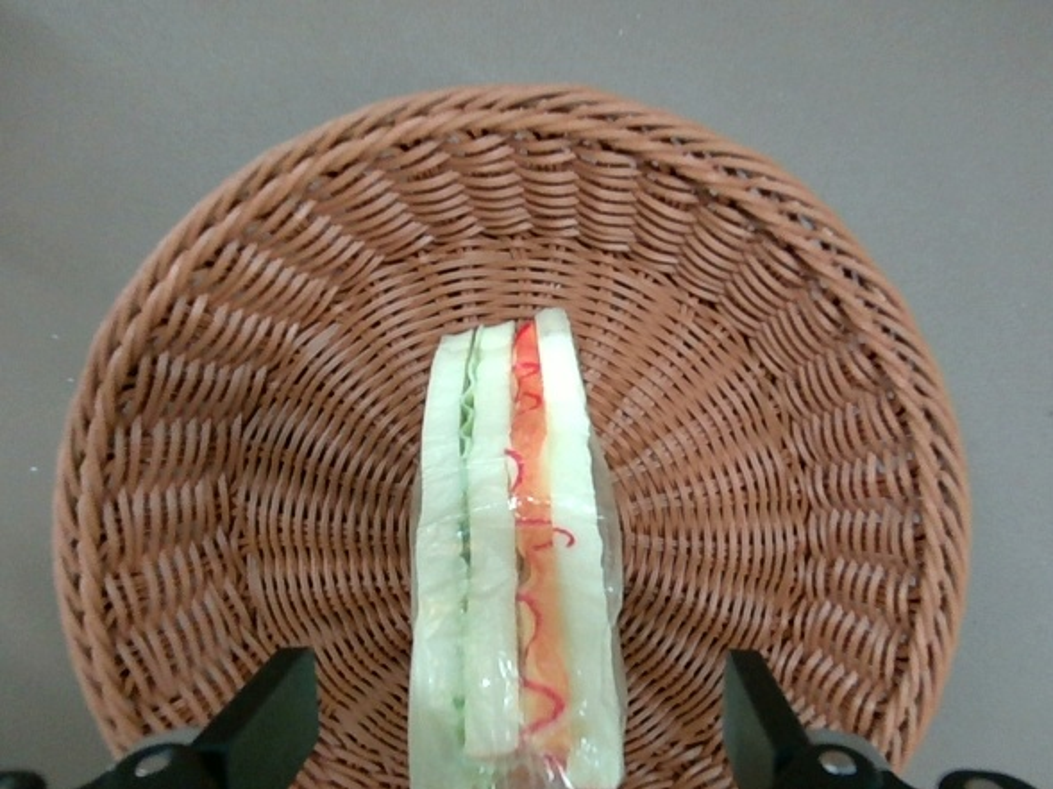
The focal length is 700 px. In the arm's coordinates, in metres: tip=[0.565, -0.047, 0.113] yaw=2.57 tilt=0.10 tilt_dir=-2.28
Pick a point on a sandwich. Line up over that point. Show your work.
Sandwich: pixel (515, 593)
Going straight down, the gripper lands at: (525, 660)
Gap right in the picture ≈ -0.002 m
Gap up in the picture ≈ 0.014 m
Picture right, in the arm's axes = (cos(yaw), sin(yaw)) = (cos(2.57), sin(2.57)) = (-0.841, 0.541)
Picture up, in the arm's axes = (-sin(yaw), cos(yaw)) = (-0.541, -0.841)
Move = gap right · picture right + gap up · picture up = -0.002 · (-0.841, 0.541) + 0.014 · (-0.541, -0.841) = (-0.006, -0.013) m
Goal = tip + move = (0.565, -0.047) + (-0.006, -0.013) = (0.559, -0.060) m
Distance to move = √((-0.006)² + (-0.013)²) = 0.014 m
Lined up before moving (within 0.02 m)? 0.014 < 0.02, so yes
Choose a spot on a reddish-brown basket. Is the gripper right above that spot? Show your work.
Reddish-brown basket: pixel (217, 358)
Going straight down, the gripper lands at: (525, 660)
Gap right in the picture ≈ -0.110 m
Gap up in the picture ≈ 0.077 m
Picture right, in the arm's axes = (cos(yaw), sin(yaw)) = (cos(2.57), sin(2.57)) = (-0.841, 0.541)
Picture up, in the arm's axes = (-sin(yaw), cos(yaw)) = (-0.541, -0.841)
Move = gap right · picture right + gap up · picture up = -0.110 · (-0.841, 0.541) + 0.077 · (-0.541, -0.841) = (0.051, -0.124) m
Goal = tip + move = (0.565, -0.047) + (0.051, -0.124) = (0.616, -0.171) m
Distance to move = √(0.051² + (-0.124)²) = 0.134 m
Lined up (within 0.02 m)? 0.134 ≥ 0.02, so no
